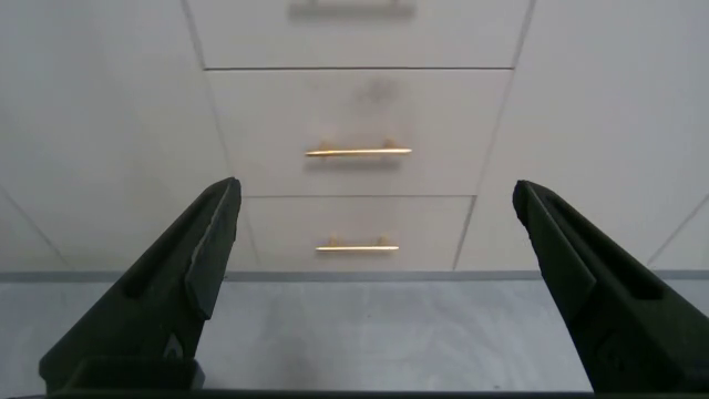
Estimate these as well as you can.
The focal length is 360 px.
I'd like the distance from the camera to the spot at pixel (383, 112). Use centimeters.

55 centimeters

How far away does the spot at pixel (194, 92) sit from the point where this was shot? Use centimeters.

52 centimeters

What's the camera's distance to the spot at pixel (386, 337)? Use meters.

0.73 meters

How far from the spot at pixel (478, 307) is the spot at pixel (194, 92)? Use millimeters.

708 millimeters

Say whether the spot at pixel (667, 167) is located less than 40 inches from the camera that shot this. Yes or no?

yes

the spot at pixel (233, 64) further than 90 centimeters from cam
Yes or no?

no

